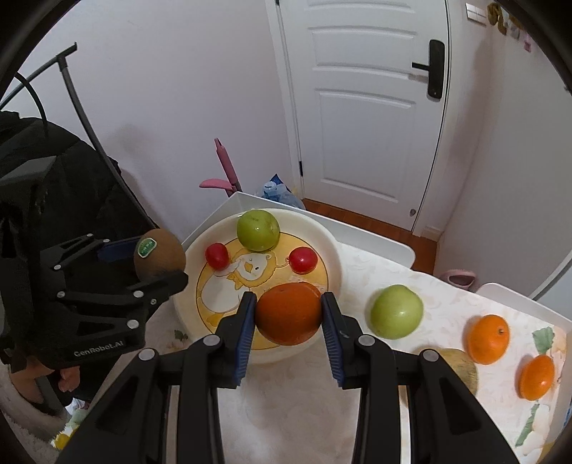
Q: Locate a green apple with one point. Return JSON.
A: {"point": [258, 230]}
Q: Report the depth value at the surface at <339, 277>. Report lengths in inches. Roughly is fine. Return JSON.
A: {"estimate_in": 9}
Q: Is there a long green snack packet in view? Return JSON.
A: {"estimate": false}
